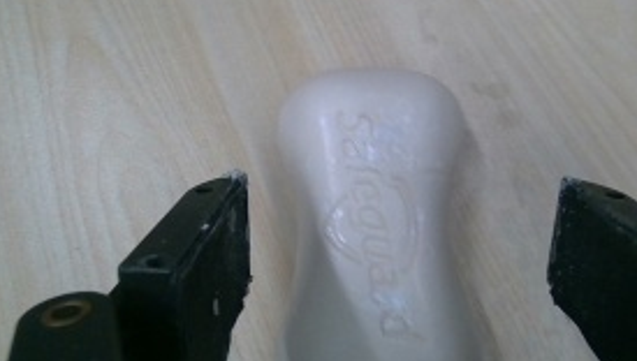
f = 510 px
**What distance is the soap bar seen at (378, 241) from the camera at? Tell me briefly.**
That's 0.121 m.

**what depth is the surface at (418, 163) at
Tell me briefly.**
Depth: 0.127 m.

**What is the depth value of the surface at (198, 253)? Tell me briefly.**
Approximately 0.074 m.

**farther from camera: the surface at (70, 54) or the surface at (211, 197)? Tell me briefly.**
The surface at (70, 54), it's more distant.

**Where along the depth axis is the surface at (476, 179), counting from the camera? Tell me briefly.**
About 0.156 m from the camera.

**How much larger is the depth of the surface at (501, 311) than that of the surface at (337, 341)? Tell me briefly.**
0.030 m behind.

